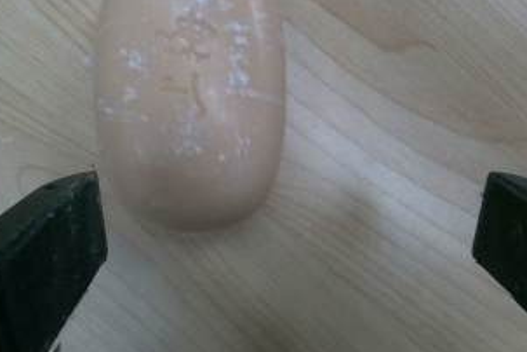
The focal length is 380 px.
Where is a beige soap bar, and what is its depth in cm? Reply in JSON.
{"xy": [190, 47], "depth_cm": 10.6}
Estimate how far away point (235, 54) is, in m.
0.107
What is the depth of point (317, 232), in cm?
13.1
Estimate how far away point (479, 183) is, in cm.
13.5
